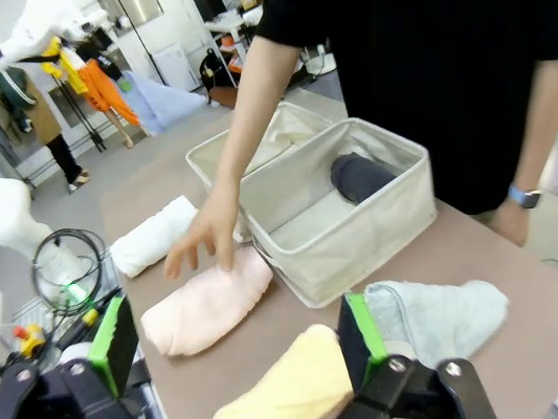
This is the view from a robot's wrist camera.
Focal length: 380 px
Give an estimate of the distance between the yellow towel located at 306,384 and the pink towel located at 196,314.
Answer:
It comes to 22.2cm.
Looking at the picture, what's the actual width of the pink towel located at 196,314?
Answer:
Looks like 10.4cm.
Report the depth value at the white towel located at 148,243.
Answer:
78.7cm.
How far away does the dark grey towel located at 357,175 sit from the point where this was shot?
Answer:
It's roughly 65.7cm from the lens.
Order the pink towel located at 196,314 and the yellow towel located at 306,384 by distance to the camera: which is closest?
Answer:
The yellow towel is nearer the lens.
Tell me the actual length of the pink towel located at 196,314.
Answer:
Estimated 22.3cm.
